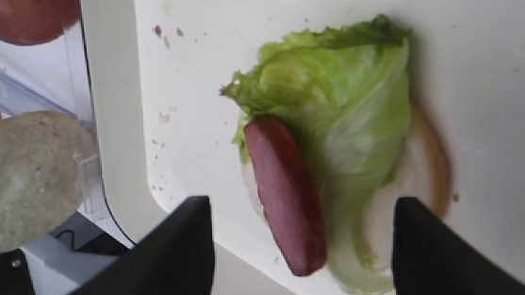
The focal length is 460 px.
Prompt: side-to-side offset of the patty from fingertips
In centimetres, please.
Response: 0.5 cm to the left.

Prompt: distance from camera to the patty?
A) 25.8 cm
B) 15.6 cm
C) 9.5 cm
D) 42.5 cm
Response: B

